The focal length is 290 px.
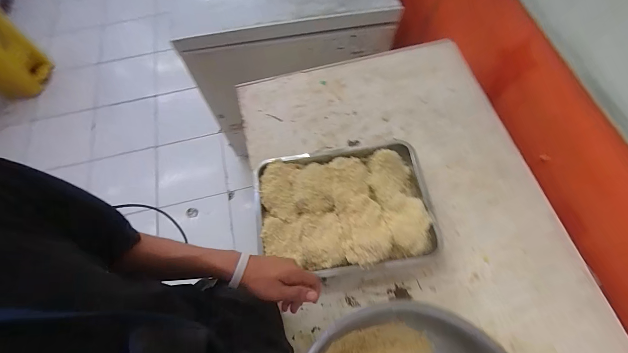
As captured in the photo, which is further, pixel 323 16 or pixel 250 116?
pixel 323 16

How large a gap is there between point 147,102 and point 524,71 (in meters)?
2.238

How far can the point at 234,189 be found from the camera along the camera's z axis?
1.648 meters

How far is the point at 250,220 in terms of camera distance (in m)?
1.603

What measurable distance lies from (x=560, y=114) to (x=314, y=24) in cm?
79.6

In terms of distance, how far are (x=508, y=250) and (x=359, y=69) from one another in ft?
2.007

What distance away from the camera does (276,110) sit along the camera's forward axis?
80.8 cm

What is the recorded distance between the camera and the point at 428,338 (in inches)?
21.45

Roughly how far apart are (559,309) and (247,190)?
1385 mm

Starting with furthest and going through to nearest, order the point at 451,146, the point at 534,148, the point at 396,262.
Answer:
the point at 534,148, the point at 451,146, the point at 396,262

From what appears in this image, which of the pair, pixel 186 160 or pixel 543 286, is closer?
pixel 543 286

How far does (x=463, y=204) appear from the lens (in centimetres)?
66.0

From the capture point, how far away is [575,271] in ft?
2.005

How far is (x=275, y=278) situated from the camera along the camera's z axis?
435 millimetres

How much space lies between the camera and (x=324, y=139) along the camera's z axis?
29.55 inches

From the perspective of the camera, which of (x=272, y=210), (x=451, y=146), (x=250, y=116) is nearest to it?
(x=272, y=210)

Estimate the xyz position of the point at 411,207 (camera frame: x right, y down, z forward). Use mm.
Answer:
(203, 65, 598)

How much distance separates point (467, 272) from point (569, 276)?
0.209 m

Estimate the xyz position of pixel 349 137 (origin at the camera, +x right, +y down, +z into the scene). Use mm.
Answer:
(94, -104, 751)

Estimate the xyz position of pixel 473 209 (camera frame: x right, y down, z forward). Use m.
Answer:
(0.367, 0.077, 0.655)

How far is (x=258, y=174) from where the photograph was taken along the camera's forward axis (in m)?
0.695

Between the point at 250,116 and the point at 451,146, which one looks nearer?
the point at 451,146

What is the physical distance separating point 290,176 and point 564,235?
2.066 feet
